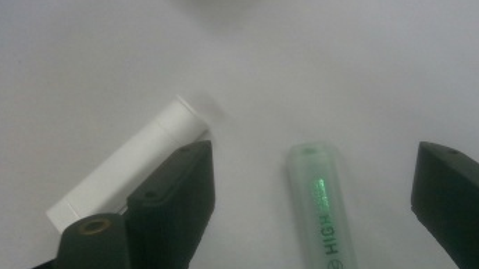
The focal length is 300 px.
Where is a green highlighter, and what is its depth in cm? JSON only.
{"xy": [311, 155], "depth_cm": 16.3}
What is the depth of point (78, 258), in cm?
5.5
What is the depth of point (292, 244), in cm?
16.0
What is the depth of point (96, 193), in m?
0.150
